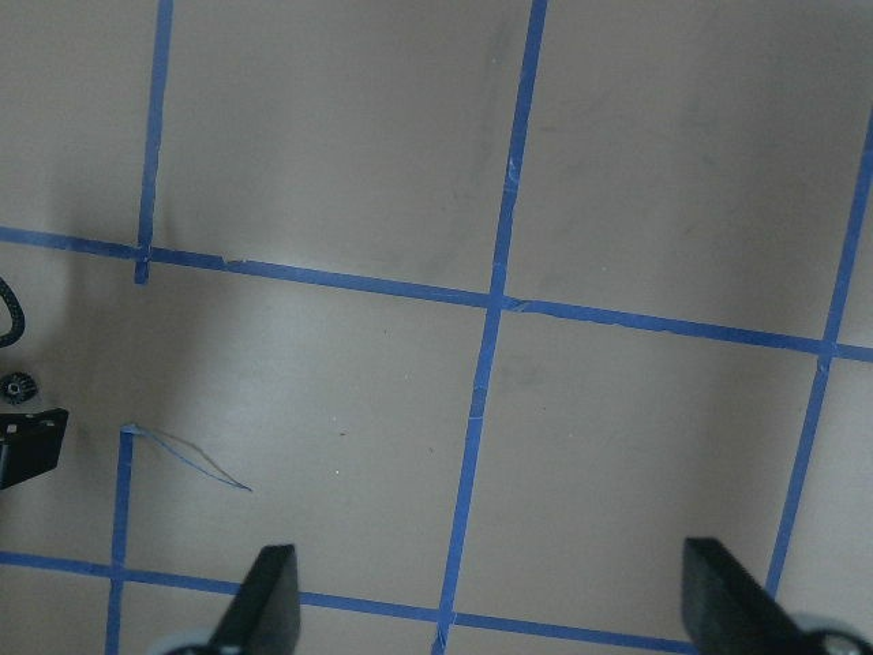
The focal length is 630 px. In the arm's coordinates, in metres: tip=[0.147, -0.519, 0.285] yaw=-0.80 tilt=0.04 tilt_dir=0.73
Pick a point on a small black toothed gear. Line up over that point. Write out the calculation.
Small black toothed gear: at (17, 385)
Where the gripper would land: (457, 379)
Error right in the image: about -0.311 m
Error up in the image: about 0.005 m
Image right, in the arm's axes = (cos(yaw), sin(yaw)) = (cos(-0.80), sin(-0.80)) = (0.697, -0.717)
Image up, in the arm's axes = (-sin(yaw), cos(yaw)) = (0.717, 0.697)
Move = error right * image right + error up * image up = -0.311 * (0.697, -0.717) + 0.005 * (0.717, 0.697) = (-0.213, 0.226) m
Target = tip + move = (0.147, -0.519) + (-0.213, 0.226) = (-0.066, -0.293) m
Length of the move = sqrt((-0.213)^2 + 0.226^2) = 0.311 m
Already lined up (within 0.02 m)? 0.311 >= 0.02, so no
